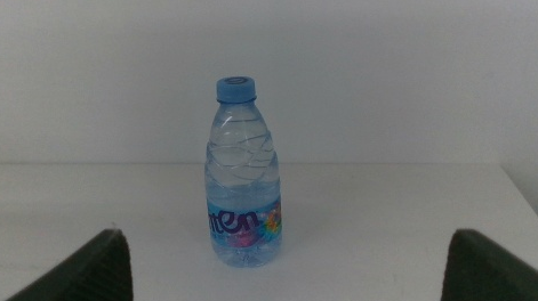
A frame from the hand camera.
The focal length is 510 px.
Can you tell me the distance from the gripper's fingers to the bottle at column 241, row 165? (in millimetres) The bottle at column 241, row 165 is 306 mm away.
